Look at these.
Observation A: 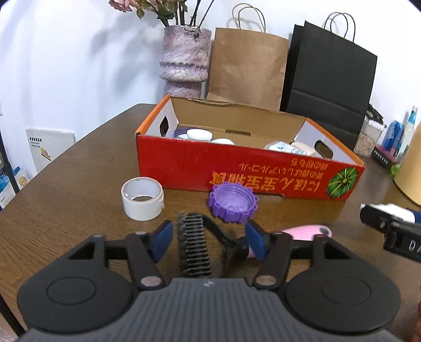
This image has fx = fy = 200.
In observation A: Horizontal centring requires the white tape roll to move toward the right.
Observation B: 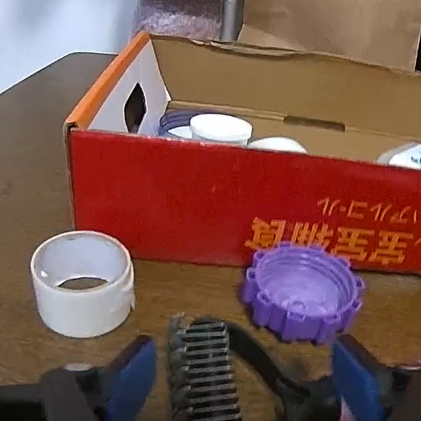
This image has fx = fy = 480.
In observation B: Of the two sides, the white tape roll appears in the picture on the left.
